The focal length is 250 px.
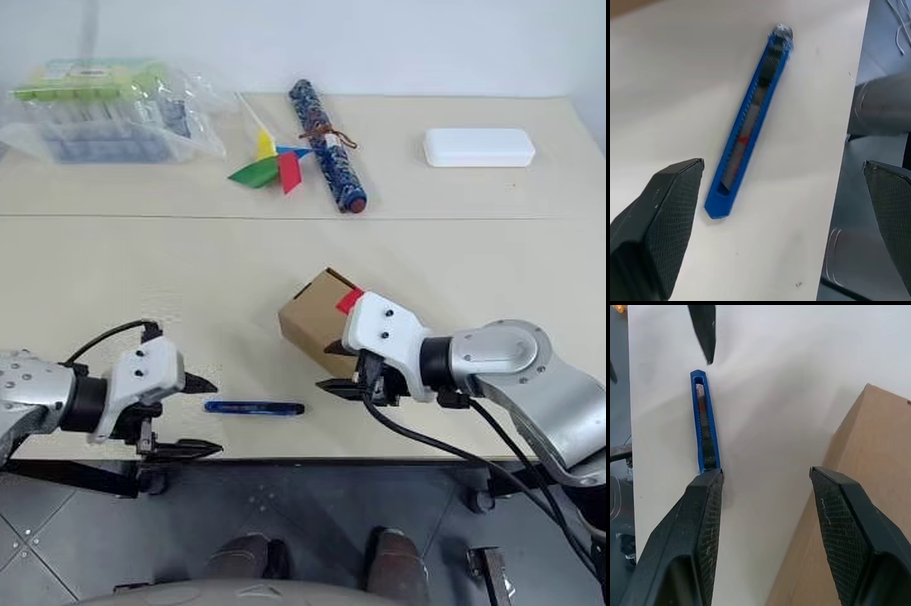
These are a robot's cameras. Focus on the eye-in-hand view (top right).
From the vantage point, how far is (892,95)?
35.7 cm

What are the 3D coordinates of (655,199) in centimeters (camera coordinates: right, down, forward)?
(-2.8, 1.3, 6.6)

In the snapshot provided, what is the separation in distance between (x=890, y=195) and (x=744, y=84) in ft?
0.341

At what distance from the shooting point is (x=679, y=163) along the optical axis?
0.095m

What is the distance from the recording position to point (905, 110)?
347mm

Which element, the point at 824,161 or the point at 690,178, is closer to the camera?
the point at 690,178

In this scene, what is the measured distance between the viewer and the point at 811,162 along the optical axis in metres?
0.157

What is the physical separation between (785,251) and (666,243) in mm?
88

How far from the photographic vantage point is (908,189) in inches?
2.80

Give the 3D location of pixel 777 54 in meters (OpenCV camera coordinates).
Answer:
(0.011, -0.063, 0.162)

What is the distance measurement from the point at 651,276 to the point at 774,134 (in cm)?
11.3

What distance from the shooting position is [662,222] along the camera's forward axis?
65 mm

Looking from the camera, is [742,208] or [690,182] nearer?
[690,182]

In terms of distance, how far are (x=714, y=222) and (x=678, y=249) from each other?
6.2cm

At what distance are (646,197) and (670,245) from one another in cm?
1.5

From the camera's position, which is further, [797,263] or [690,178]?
[797,263]

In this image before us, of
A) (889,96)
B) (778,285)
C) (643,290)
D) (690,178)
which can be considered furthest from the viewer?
(889,96)

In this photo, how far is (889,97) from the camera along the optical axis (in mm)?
361

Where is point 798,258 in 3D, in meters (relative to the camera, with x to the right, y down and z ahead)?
(0.021, 0.061, 0.138)

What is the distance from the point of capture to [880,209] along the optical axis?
8.7cm

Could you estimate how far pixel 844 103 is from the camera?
0.571ft

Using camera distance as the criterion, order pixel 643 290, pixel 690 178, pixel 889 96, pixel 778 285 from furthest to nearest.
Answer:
pixel 889 96 → pixel 778 285 → pixel 690 178 → pixel 643 290
